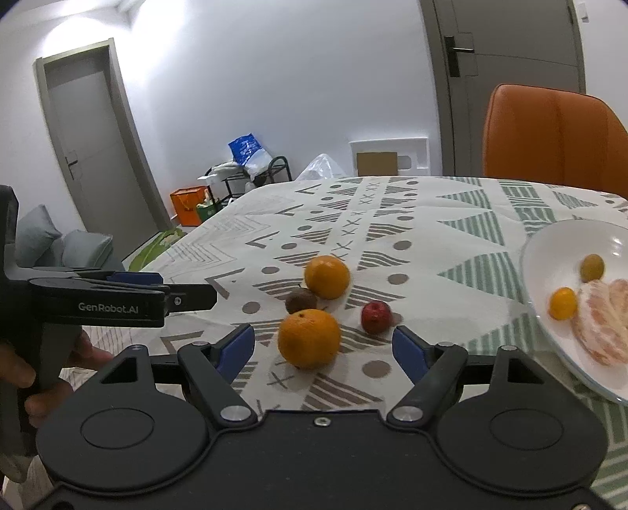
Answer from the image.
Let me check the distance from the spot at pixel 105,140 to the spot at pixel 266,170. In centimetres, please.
approx 162.4 cm
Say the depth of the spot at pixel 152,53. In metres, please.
1.722 m, roughly.
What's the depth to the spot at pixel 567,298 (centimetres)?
It's 15.3 cm away.
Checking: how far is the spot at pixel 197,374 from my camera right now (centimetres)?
The spot at pixel 197,374 sits about 7.1 cm away.
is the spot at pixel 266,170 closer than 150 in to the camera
yes
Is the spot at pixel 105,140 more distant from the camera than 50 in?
yes
